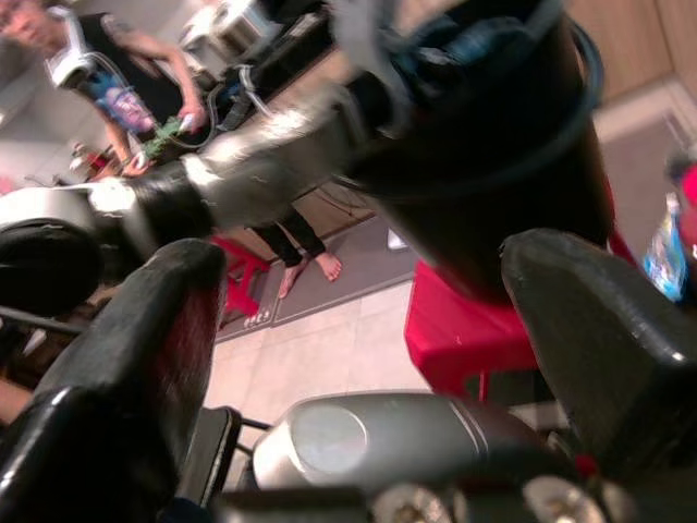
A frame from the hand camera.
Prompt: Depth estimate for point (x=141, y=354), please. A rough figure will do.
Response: about 0.06 m

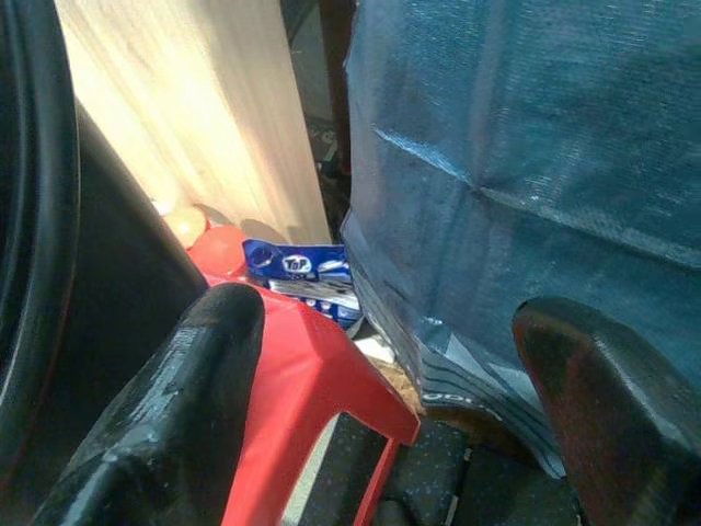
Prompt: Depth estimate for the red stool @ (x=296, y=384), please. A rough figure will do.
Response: about 0.30 m

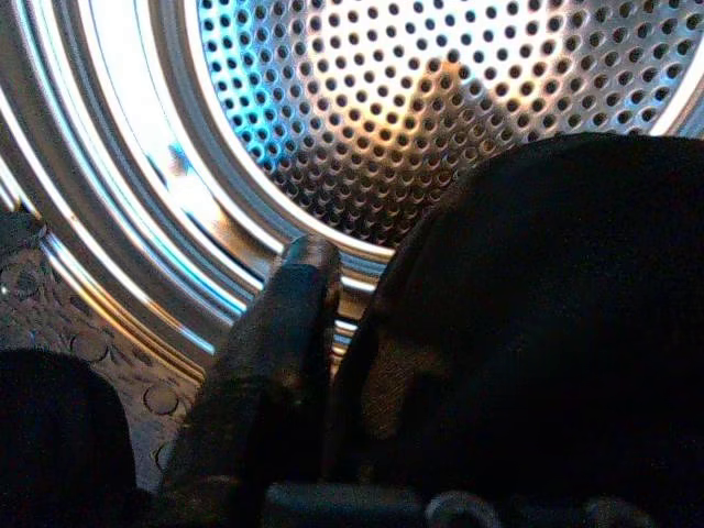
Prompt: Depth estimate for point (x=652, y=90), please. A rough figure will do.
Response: about 0.30 m

